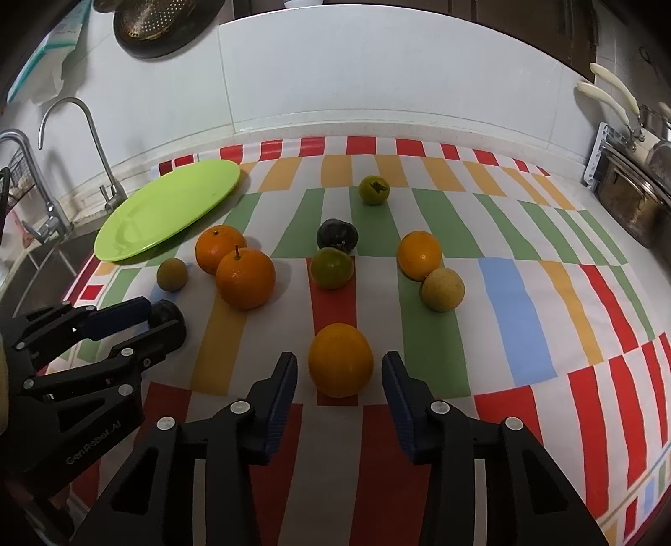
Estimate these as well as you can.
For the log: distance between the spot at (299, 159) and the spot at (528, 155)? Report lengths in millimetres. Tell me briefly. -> Straight-line distance, the spot at (299, 159) to the spot at (528, 155): 412 mm.
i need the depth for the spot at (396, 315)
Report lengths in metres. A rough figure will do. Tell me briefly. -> From the viewpoint of this photo, the spot at (396, 315) is 0.16 m away.
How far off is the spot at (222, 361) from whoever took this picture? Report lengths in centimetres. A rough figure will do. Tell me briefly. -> In this image, the depth of the spot at (222, 361) is roughly 14 cm.
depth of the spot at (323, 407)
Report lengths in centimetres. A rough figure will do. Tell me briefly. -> In this image, the depth of the spot at (323, 407) is roughly 12 cm.
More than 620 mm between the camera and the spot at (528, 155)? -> No
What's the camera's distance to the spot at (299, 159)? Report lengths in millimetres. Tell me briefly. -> The camera is separated from the spot at (299, 159) by 333 mm.
